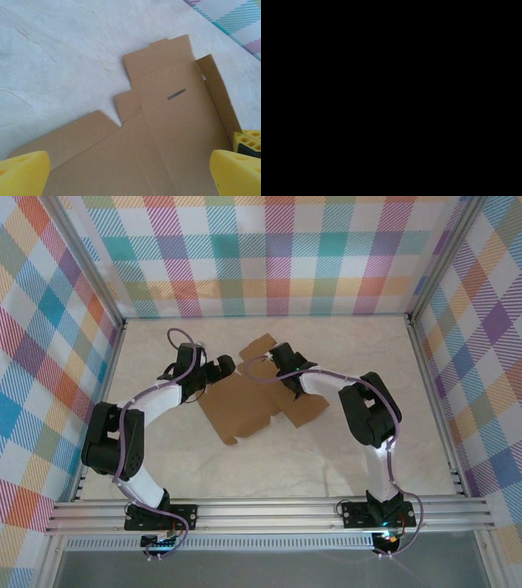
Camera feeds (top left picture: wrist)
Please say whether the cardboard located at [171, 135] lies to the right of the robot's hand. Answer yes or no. yes
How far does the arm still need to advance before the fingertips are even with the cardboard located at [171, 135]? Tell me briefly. The gripper's remaining advance to be level with the cardboard located at [171, 135] is 5 inches.
